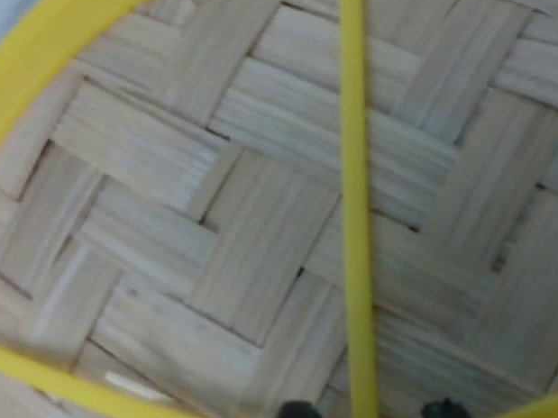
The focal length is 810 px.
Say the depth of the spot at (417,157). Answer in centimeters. Roughly 13.0 centimeters
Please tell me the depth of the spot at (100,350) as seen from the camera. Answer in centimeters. Roughly 13.7 centimeters
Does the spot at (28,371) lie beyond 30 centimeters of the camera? No
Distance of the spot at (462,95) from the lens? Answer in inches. Roughly 5.1 inches
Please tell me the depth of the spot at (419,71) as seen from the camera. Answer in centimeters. Roughly 13.3 centimeters
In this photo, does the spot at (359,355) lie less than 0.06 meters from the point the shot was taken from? No
